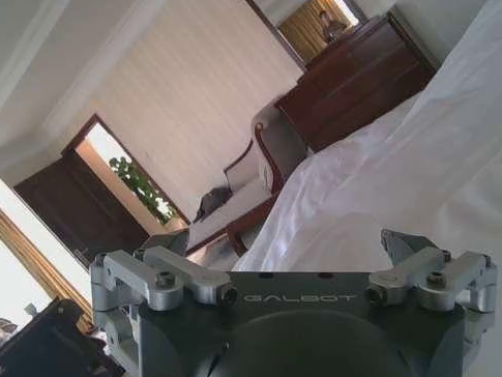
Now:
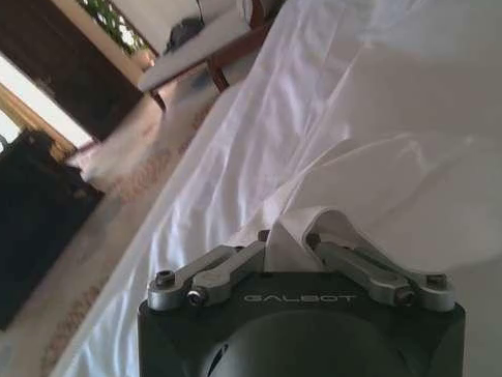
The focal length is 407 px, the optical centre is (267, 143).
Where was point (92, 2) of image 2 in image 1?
[134, 177]
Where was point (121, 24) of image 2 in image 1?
[157, 195]
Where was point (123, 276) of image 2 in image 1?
out of view
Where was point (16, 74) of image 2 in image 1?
[57, 244]
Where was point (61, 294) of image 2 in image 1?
out of view
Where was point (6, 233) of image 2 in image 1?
out of view
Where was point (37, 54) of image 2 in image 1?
[79, 225]
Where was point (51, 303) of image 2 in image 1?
out of view
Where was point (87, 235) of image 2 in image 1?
out of view
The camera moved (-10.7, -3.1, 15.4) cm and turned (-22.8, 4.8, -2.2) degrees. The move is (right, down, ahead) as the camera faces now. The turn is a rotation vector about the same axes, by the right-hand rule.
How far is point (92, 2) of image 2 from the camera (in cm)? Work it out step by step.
In image 1: (134, 177)
Lens distortion: small
With the camera's turn undone = (134, 177) rotated by (22.8, -4.8, 2.2) degrees = (89, 2)
Shift in x = 89 - 92 = -3 px, too small to triangulate
Depth ≈ 481.5 cm
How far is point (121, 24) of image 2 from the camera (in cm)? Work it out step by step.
In image 1: (157, 195)
Lens distortion: small
With the camera's turn undone = (157, 195) rotated by (22.8, -4.8, 2.2) degrees = (116, 24)
Shift in x = 116 - 121 = -5 px, too small to triangulate
Depth ≈ 494.5 cm
